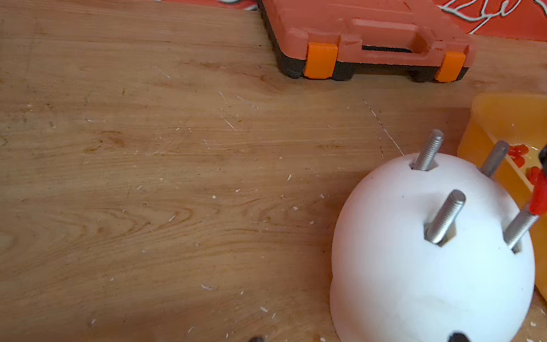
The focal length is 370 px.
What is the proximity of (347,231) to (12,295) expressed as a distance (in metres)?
0.192

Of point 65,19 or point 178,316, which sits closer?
point 178,316

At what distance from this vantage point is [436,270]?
15.9 cm

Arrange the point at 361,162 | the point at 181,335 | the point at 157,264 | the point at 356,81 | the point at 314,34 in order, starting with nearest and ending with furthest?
the point at 181,335 → the point at 157,264 → the point at 361,162 → the point at 314,34 → the point at 356,81

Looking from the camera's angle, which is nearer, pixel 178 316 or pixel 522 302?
pixel 522 302

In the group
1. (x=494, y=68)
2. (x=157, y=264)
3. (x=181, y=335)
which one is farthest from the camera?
(x=494, y=68)

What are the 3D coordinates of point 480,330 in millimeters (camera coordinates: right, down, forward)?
(95, 69, 159)

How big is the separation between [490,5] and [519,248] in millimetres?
625

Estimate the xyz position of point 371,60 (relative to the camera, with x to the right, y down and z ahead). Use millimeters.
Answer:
(117, -122, 415)

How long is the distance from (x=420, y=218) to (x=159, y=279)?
171 millimetres

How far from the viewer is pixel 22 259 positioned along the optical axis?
0.863 ft

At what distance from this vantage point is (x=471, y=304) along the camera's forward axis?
0.511 feet

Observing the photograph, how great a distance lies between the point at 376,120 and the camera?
0.398 meters

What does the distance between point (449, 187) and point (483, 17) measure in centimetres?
62.1

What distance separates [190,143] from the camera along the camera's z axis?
0.342 metres

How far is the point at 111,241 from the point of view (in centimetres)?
27.5

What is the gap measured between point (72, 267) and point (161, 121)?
0.136 metres

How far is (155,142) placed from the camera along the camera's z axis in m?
0.339

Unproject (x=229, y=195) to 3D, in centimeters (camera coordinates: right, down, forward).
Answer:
(-3.1, 1.7, 30.8)

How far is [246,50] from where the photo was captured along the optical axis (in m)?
0.453

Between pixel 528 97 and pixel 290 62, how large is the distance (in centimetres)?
26.7

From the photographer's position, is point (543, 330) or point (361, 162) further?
point (361, 162)

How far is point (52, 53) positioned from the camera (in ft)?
1.321
